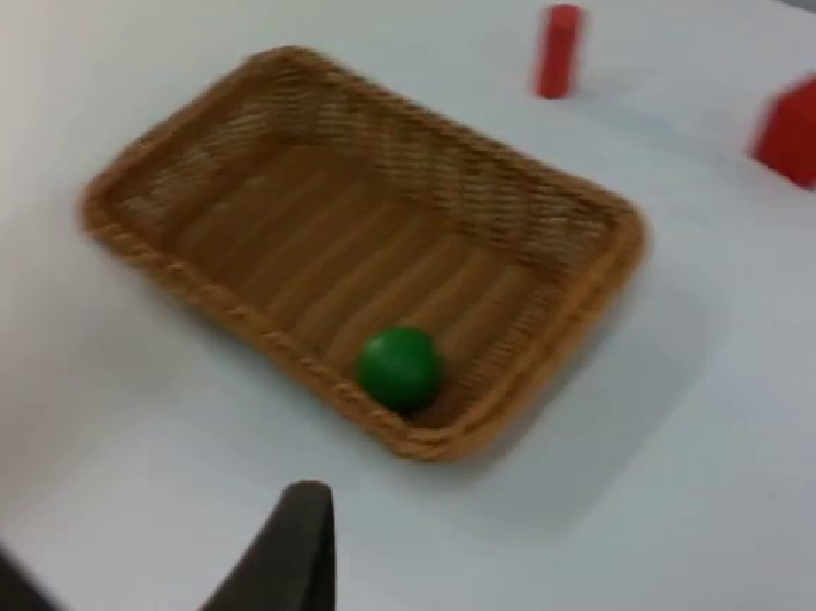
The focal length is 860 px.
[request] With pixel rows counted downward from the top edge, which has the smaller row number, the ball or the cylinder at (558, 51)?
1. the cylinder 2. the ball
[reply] 1.
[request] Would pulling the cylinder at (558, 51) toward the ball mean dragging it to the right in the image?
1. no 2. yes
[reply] 1.
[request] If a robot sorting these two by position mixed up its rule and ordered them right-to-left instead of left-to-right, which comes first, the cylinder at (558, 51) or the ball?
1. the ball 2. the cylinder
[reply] 2.
